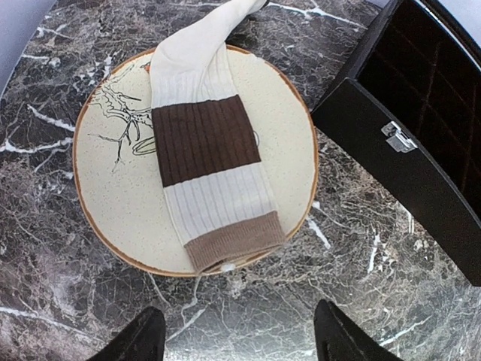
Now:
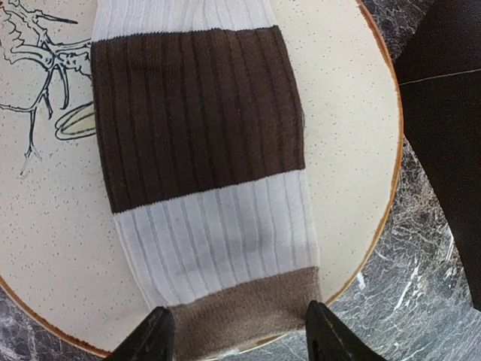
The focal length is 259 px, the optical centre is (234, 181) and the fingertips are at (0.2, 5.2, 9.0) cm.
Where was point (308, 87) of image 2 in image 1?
[258, 122]
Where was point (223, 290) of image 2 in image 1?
[223, 227]
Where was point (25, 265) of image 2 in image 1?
[110, 217]
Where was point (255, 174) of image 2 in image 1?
[234, 165]
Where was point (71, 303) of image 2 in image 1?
[134, 240]
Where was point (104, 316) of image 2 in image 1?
[153, 248]
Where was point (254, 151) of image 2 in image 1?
[232, 154]
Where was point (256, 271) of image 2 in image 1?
[241, 216]
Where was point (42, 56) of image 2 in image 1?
[124, 115]
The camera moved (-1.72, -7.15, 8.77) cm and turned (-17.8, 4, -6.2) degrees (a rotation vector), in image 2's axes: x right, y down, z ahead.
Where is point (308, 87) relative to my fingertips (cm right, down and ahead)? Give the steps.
Match in image 1: (258, 122)
Lens distortion: too large to triangulate
Depth ≈ 10.4 cm
Right of the camera ≈ 3.2 cm
Down from the camera ≈ -4.1 cm
Offset = (right, down, depth) − fingertips = (3.2, -4.1, 10.4) − (0.2, 5.2, 9.0) = (3.0, -9.3, 1.4) cm
Between the fingers? no
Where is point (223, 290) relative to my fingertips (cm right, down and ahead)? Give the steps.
Match in image 1: (223, 227)
Lens distortion: small
Corrected for the turn = (223, 227) rotated by (17.8, -4, 6.2) degrees = (204, 144)
Shift in y = 144 − 290 = -146 px
Pixels from centre = 144 − 181 = -37 px
Depth = (focal length × move down − pixels from centre × move ahead) / shift = (259 × (-7.15) − (-37) × 8.77) / (-146) = (-1851.85 − (-324.49)) / (-146) = -1527.36 / (-146) = 10.5 cm
Right of the camera ≈ -0.5 cm
Down from the camera ≈ 4.7 cm
Offset = (right, down, depth) − fingertips = (-0.5, 4.7, 10.5) − (0.2, 5.2, 9.0) = (-0.7, -0.5, 1.5) cm
Between the fingers? no
